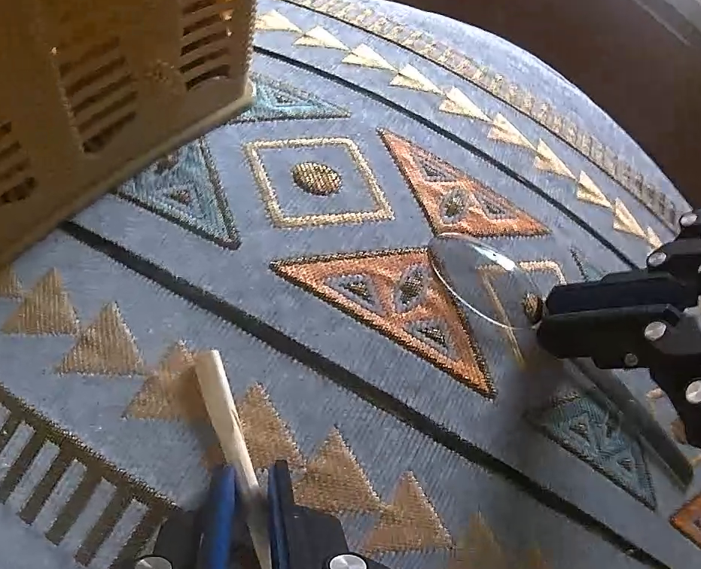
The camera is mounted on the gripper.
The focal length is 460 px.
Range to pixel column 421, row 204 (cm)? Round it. Around 18 cm.
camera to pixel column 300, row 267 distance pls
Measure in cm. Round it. Around 16 cm.
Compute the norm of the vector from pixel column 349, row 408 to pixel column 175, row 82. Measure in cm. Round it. Around 13 cm.
